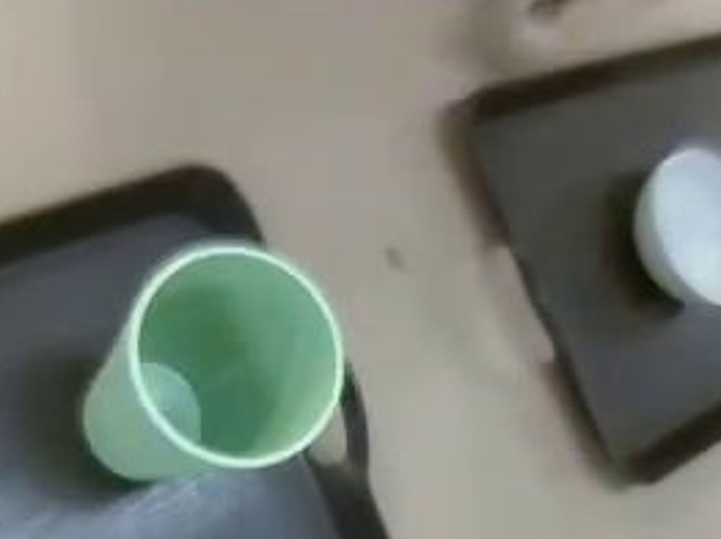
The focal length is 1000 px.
Input: Am I right that the point at (339, 534) is closer to the camera than the point at (551, 397), or not? Answer yes or no.
Output: Yes
Input: Am I right that the point at (138, 235) is closer to the camera than the point at (714, 477), or not? Answer yes or no.
Output: Yes
Input: Am I right that the point at (177, 224) is closer to the camera than the point at (67, 526), or not? Answer yes or no.
Output: No
Input: What's the depth to the point at (609, 103)? Use m. Reply in plain English.
Output: The distance between the lens and the point at (609, 103) is 0.765 meters.
Input: How far does the point at (609, 103) sit from the point at (551, 397)? Use m. Reply in plain English.
Output: Straight-line distance, the point at (551, 397) to the point at (609, 103): 0.238 meters.
